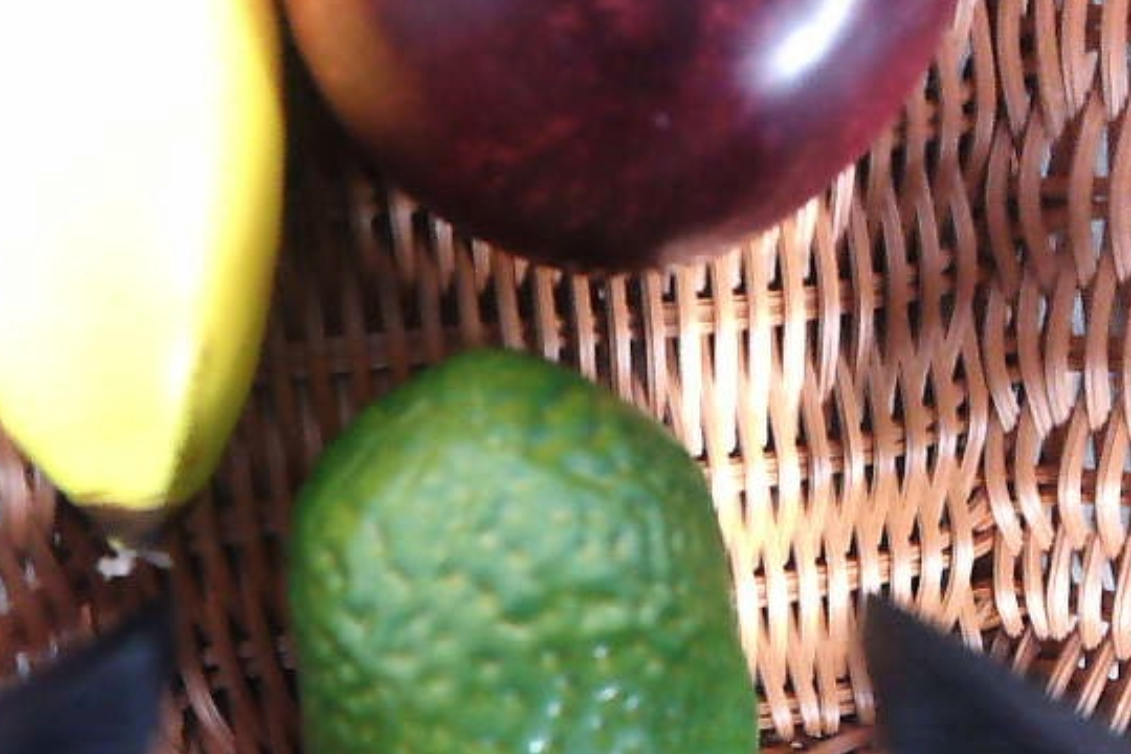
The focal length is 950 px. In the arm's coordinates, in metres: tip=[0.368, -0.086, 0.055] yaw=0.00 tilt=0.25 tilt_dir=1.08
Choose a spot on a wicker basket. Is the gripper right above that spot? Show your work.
Wicker basket: at (924, 409)
Going straight down, the gripper lands at: (528, 618)
Error right in the image ≈ 0.067 m
Error up in the image ≈ 0.022 m
Image right, in the arm's axes = (cos(yaw), sin(yaw)) = (cos(0.00), sin(0.00)) = (1.000, 0.000)
Image up, in the arm's axes = (-sin(yaw), cos(yaw)) = (0.000, 1.000)
Move = error right · image right + error up · image up = 0.067 · (1.000, 0.000) + 0.022 · (0.000, 1.000) = (0.067, 0.022) m
Target = tip + move = (0.368, -0.086) + (0.067, 0.022) = (0.435, -0.064) m
Length of the move = √(0.067² + 0.022²) = 0.071 m
Lined up (within 0.02 m)? 0.071 ≥ 0.02, so no
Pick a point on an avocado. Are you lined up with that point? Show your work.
Avocado: at (518, 641)
Going straight down, the gripper lands at: (528, 618)
Error right in the image ≈ -0.005 m
Error up in the image ≈ 0.010 m (measured in the arm's xy plane; from this camera angle, the point appears below the landing spot)
Image right, in the arm's axes = (cos(yaw), sin(yaw)) = (cos(0.00), sin(0.00)) = (1.000, 0.000)
Image up, in the arm's axes = (-sin(yaw), cos(yaw)) = (0.000, 1.000)
Move = error right · image right + error up · image up = -0.005 · (1.000, 0.000) + 0.010 · (0.000, 1.000) = (-0.005, 0.010) m
Target = tip + move = (0.368, -0.086) + (-0.005, 0.010) = (0.363, -0.076) m
Length of the move = √((-0.005)² + 0.010²) = 0.011 m
Lined up (within 0.02 m)? 0.011 < 0.02, so yes
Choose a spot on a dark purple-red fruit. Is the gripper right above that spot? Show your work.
Dark purple-red fruit: at (631, 57)
Going straight down, the gripper lands at: (528, 618)
Error right in the image ≈ 0.004 m
Error up in the image ≈ 0.063 m
Image right, in the arm's axes = (cos(yaw), sin(yaw)) = (cos(0.00), sin(0.00)) = (1.000, 0.000)
Image up, in the arm's axes = (-sin(yaw), cos(yaw)) = (0.000, 1.000)
Move = error right · image right + error up · image up = 0.004 · (1.000, 0.000) + 0.063 · (0.000, 1.000) = (0.004, 0.063) m
Target = tip + move = (0.368, -0.086) + (0.004, 0.063) = (0.372, -0.023) m
Length of the move = √(0.004² + 0.063²) = 0.063 m
Lined up (within 0.02 m)? 0.063 ≥ 0.02, so no
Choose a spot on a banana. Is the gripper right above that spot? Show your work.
Banana: at (89, 179)
Going straight down, the gripper lands at: (528, 618)
Error right in the image ≈ -0.046 m
Error up in the image ≈ 0.055 m
Image right, in the arm's axes = (cos(yaw), sin(yaw)) = (cos(0.00), sin(0.00)) = (1.000, 0.000)
Image up, in the arm's axes = (-sin(yaw), cos(yaw)) = (0.000, 1.000)
Move = error right · image right + error up · image up = -0.046 · (1.000, 0.000) + 0.055 · (0.000, 1.000) = (-0.046, 0.055) m
Target = tip + move = (0.368, -0.086) + (-0.046, 0.055) = (0.322, -0.031) m
Length of the move = √((-0.046)² + 0.055²) = 0.072 m
Lined up (within 0.02 m)? 0.072 ≥ 0.02, so no
